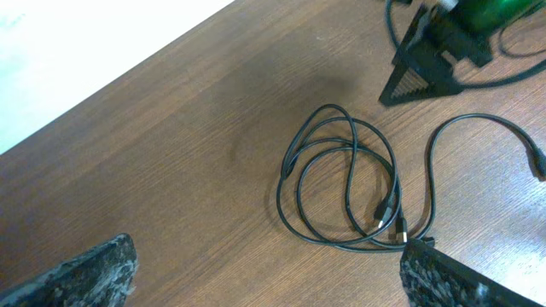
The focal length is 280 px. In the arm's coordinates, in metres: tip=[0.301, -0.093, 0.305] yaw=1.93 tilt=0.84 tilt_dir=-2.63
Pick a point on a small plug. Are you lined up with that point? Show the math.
Small plug: at (401, 221)
Where the gripper would land if it went straight down: (311, 258)
Gap right in the picture ≈ 0.126 m
Gap up in the picture ≈ 0.049 m
Picture right, in the arm's axes = (cos(yaw), sin(yaw)) = (cos(1.93), sin(1.93)) = (-0.352, 0.936)
Picture up, in the arm's axes = (-sin(yaw), cos(yaw)) = (-0.936, -0.352)
Move = gap right * picture right + gap up * picture up = 0.126 * (-0.352, 0.936) + 0.049 * (-0.936, -0.352) = (-0.090, 0.101) m
New position = tip + move = (0.301, -0.093) + (-0.090, 0.101) = (0.211, 0.008) m
Distance to move = sqrt((-0.090)^2 + 0.101^2) = 0.135 m
Lined up (within 0.02 m)? 0.135 >= 0.02, so no
